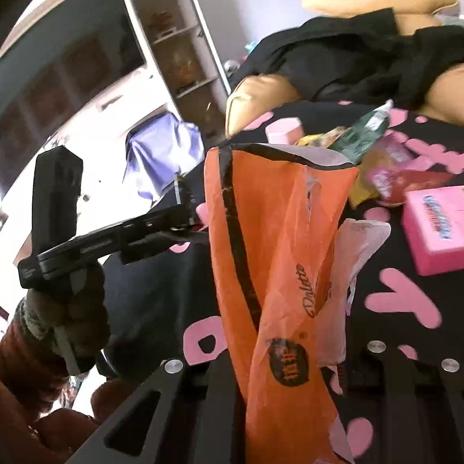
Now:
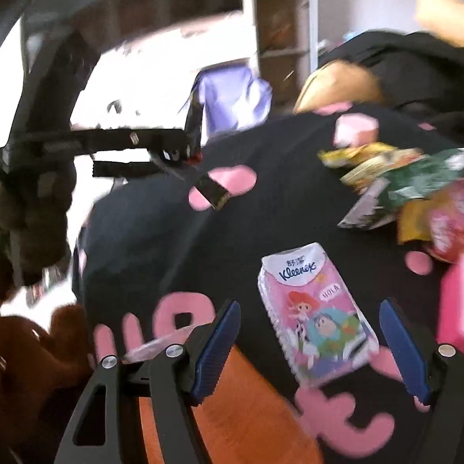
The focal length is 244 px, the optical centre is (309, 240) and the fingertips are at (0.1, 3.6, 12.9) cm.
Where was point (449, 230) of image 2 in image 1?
[390, 179]
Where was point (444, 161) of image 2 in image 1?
[365, 126]
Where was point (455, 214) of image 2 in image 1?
[393, 165]
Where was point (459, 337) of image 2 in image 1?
[430, 257]
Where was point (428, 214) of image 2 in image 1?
[368, 175]
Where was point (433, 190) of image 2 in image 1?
[362, 154]
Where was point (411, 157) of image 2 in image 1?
[336, 134]
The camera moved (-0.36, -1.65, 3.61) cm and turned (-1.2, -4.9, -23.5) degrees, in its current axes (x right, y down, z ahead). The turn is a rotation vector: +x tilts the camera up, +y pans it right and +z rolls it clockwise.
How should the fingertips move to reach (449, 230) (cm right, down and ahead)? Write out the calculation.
Same point in image 1: (390, 179)
Lens distortion: too large to triangulate
Estimated depth: about 20.5 cm
Right of the camera: about 13.3 cm
Down from the camera: about -1.0 cm
Offset = (right, down, depth) - fingertips = (13.3, -1.0, 20.5) - (0.1, 3.6, 12.9) = (13.2, -4.6, 7.6) cm
Would the fingertips close on that exact spot? no
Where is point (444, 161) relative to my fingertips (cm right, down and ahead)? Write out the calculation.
Same point in image 1: (365, 126)
Lens distortion: too large to triangulate
Estimated depth: about 21.0 cm
Right of the camera: about 13.7 cm
Down from the camera: about -8.0 cm
Offset = (right, down, depth) - fingertips = (13.7, -8.0, 21.0) - (0.1, 3.6, 12.9) = (13.6, -11.6, 8.1) cm
Would the fingertips close on that exact spot? no
